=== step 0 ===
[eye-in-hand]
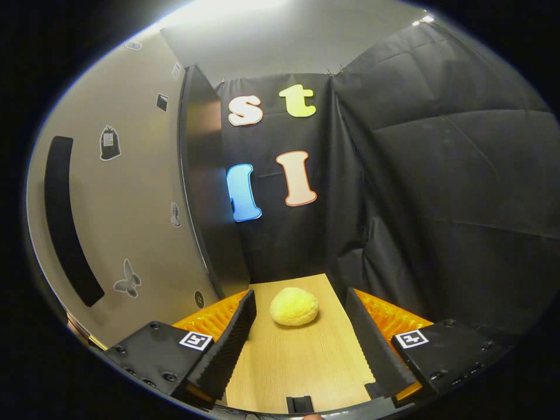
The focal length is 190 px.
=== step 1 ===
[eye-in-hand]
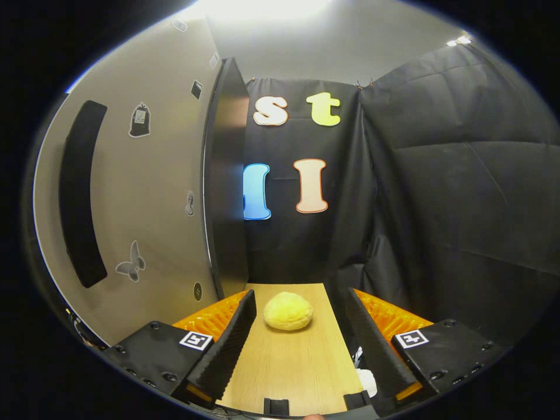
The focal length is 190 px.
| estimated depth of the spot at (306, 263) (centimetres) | 94 |
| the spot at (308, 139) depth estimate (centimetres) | 93 |
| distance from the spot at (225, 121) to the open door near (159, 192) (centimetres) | 30 |
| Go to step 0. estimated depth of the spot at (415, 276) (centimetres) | 56 |
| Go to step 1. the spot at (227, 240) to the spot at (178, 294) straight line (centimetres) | 26 |
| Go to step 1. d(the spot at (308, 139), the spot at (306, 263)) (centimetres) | 76 |
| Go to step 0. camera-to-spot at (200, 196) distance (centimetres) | 41 |
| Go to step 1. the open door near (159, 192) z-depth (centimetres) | 23 |
